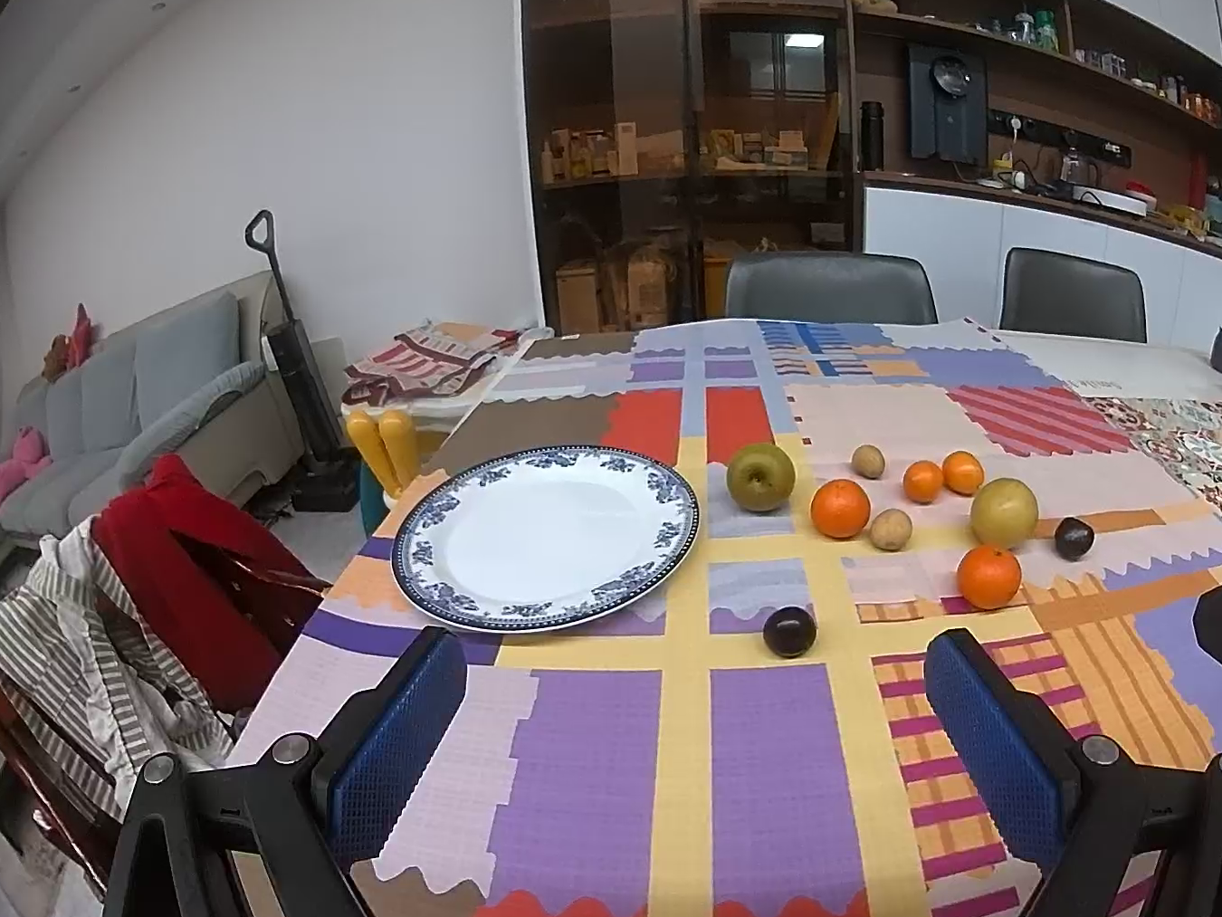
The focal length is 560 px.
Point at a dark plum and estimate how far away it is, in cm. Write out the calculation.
Position in the image: (788, 631)
Endpoints: (767, 647), (812, 617)
Span in the image = sqrt((812 - 767)^2 + (647 - 617)^2) = 54 px
Real span ≈ 2.8 cm
Depth = focal length * real span / span in the image = 560 * 2.8 / 54 = 29.0 cm
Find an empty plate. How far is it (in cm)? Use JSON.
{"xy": [548, 534], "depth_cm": 38.0}
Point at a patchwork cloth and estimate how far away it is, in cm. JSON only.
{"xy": [666, 765], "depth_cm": 22.8}
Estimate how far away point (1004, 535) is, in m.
0.32
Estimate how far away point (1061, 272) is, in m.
0.92
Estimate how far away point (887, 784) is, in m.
0.21
